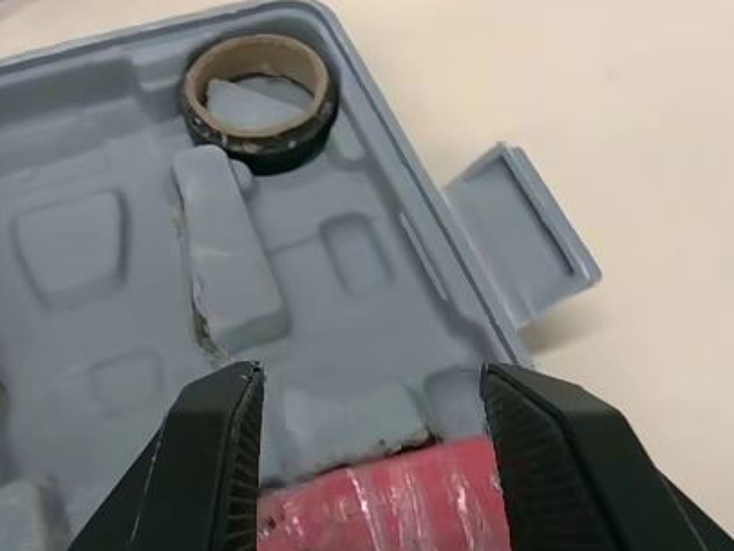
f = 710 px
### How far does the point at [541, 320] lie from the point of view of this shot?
17.7 centimetres

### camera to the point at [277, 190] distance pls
18.2 centimetres

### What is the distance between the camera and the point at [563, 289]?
15.4 centimetres

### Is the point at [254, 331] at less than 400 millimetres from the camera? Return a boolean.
true

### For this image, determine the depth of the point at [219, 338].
15.5 centimetres

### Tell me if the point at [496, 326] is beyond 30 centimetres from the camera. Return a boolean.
false

